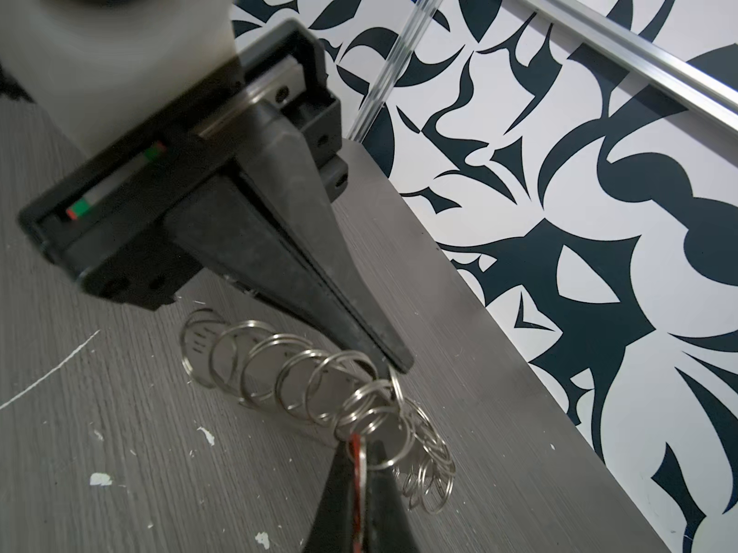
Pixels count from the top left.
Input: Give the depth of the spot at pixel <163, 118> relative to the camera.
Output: The depth is 9 cm.
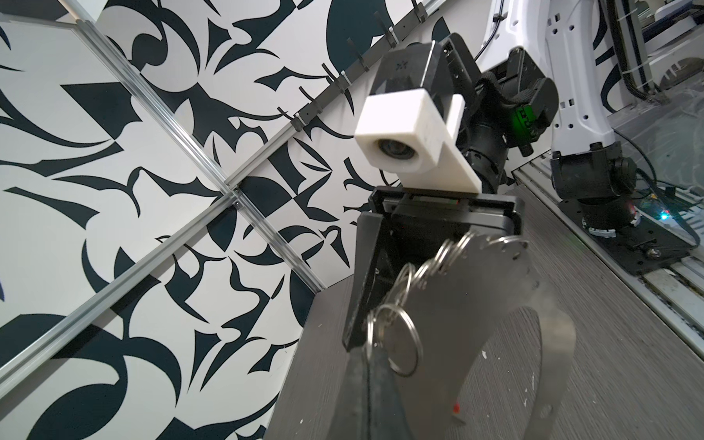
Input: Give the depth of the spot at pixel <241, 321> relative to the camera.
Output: The depth is 71 cm.
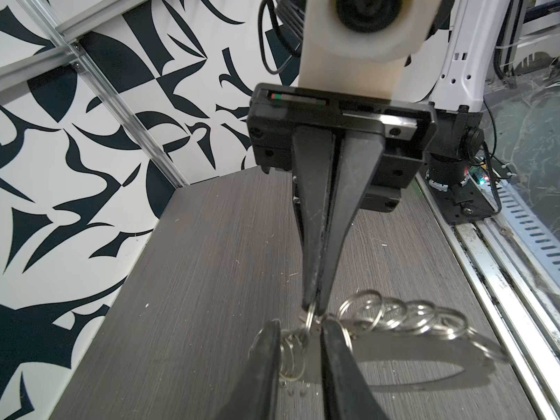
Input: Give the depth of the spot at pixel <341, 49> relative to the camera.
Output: The depth is 7 cm.
